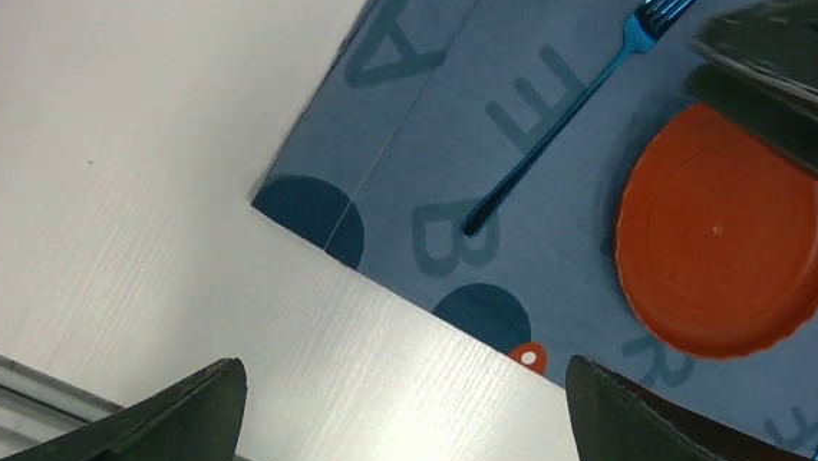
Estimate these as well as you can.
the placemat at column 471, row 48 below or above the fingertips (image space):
Above.
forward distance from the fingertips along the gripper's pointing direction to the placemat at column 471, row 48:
9.5 inches.
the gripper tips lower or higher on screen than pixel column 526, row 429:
Higher.
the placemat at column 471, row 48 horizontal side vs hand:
Right.
